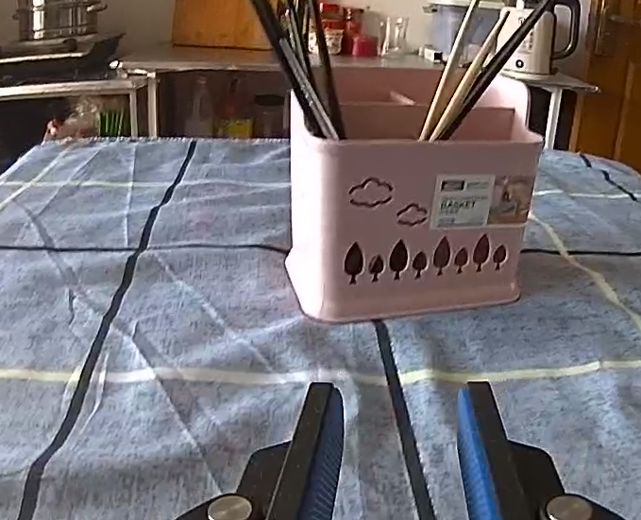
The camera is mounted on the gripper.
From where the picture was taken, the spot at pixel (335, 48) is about 62 in away.
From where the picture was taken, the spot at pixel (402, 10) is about 65 in away.
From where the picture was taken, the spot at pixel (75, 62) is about 49 in away.
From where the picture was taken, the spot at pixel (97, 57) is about 55 in away.
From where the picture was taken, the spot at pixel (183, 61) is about 52 in away.
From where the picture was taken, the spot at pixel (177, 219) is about 18 in away.
